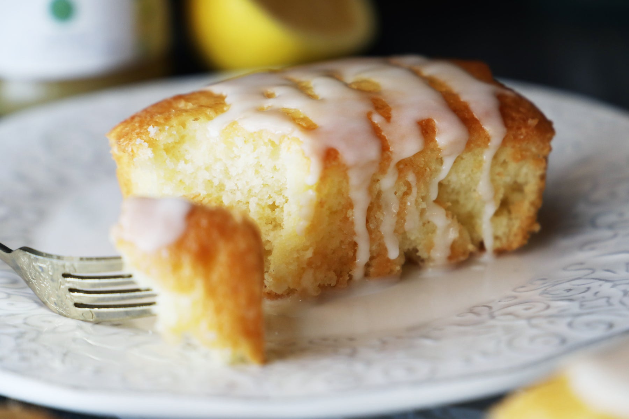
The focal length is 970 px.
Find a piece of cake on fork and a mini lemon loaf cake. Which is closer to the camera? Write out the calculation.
Piece of cake on fork: pixel (197, 271), depth ≈ 16.8 cm
Mini lemon loaf cake: pixel (350, 162), depth ≈ 19.2 cm
Compare the depths: 16.8 < 19.2
Closer to the camera: piece of cake on fork
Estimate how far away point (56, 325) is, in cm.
18.4
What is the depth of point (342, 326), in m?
0.19
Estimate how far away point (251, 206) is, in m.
0.20
